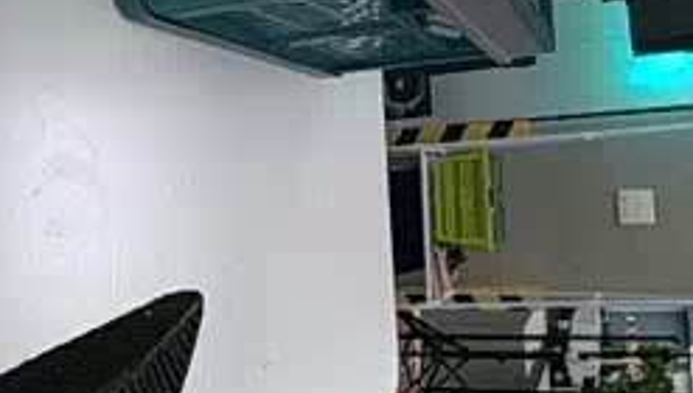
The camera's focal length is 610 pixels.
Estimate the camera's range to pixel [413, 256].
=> 2.18 m.
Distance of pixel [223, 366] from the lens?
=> 0.49 m.
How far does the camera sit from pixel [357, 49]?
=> 0.57 m.
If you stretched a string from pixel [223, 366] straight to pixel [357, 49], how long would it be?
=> 0.29 m.
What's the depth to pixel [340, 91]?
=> 0.71 m.
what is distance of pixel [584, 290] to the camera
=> 2.18 m.
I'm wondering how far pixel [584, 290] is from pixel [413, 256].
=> 0.65 m.
